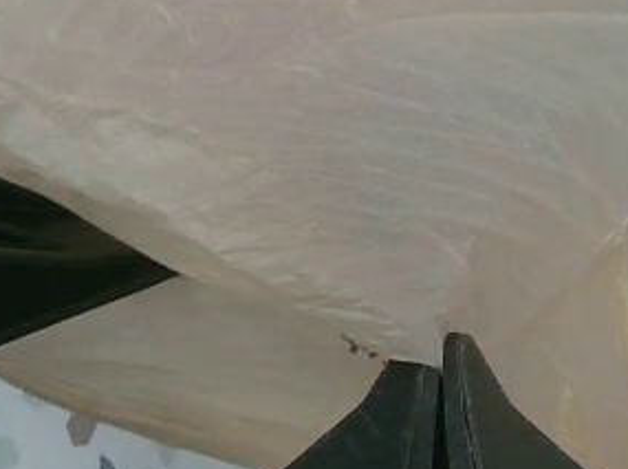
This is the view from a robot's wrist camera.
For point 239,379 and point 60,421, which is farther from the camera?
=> Point 60,421.
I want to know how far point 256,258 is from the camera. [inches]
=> 6.6 inches.
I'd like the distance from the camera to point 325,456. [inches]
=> 3.6 inches.
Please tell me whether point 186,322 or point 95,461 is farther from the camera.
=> Point 95,461.
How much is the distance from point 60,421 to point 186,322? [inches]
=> 8.0 inches.
